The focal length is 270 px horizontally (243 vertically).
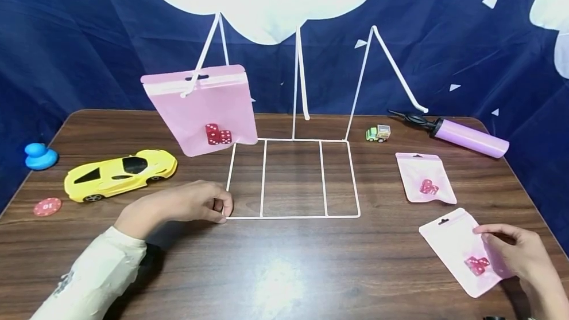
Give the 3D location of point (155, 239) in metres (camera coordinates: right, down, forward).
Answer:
(-0.217, 0.151, 0.488)

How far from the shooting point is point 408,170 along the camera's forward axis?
22.18 inches

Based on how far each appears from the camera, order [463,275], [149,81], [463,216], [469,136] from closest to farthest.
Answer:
[149,81], [463,275], [463,216], [469,136]

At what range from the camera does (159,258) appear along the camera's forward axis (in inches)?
18.07

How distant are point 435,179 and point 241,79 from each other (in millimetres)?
459

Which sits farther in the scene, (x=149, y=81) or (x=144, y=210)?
(x=144, y=210)

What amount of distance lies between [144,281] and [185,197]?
0.164 meters

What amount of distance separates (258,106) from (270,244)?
1.192 feet

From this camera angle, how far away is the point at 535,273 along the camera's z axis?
0.344m

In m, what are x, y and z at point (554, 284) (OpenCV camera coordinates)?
(0.379, 0.194, 0.330)

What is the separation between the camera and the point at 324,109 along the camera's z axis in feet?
2.189

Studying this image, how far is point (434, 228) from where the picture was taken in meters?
0.479

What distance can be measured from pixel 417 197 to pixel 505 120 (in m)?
0.348

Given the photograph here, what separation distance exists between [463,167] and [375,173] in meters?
0.217

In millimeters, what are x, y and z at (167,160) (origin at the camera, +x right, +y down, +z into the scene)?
(-224, 1, 557)

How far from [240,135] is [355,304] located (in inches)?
13.27

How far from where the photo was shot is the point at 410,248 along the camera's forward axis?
0.465 meters

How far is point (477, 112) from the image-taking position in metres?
0.669

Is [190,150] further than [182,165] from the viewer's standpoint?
No

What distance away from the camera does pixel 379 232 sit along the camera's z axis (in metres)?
0.484

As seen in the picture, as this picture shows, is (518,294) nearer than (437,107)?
Yes

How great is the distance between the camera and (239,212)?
1.678ft

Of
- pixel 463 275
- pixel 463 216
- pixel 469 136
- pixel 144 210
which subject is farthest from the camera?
pixel 469 136
